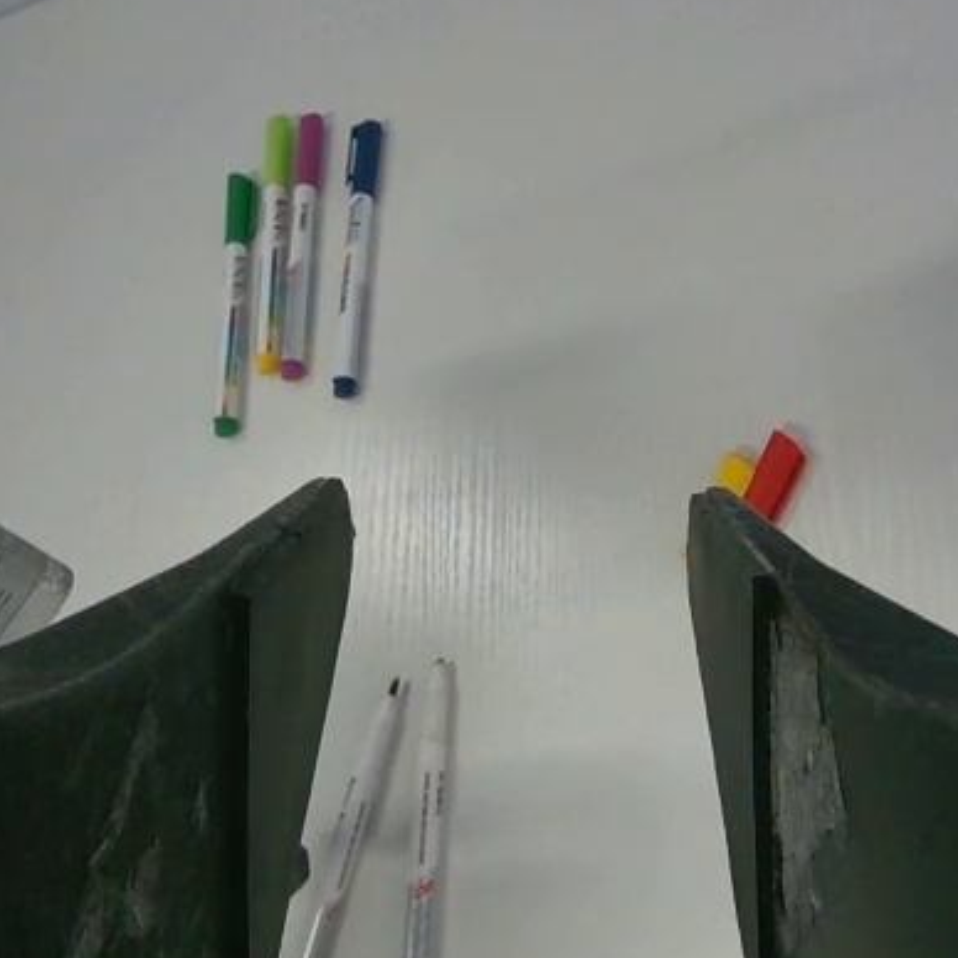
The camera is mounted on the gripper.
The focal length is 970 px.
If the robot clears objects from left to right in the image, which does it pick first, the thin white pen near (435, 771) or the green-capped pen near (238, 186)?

the green-capped pen

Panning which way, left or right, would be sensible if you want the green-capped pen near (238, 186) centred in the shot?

left

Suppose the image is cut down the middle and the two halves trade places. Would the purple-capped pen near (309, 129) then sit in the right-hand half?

yes

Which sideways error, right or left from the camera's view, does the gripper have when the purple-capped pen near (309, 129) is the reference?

right

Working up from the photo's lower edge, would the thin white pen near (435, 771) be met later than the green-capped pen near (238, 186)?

no

